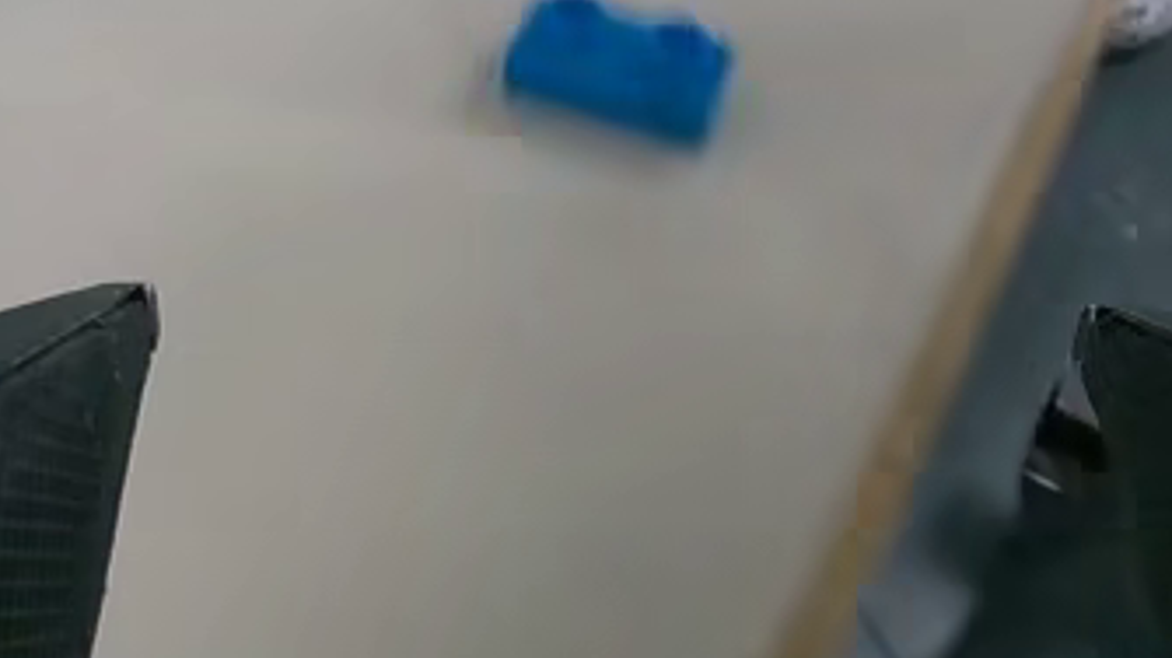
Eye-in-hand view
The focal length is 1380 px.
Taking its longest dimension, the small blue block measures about 3.2 centimetres.
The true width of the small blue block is 1.6 centimetres.
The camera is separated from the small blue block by 20.3 centimetres.
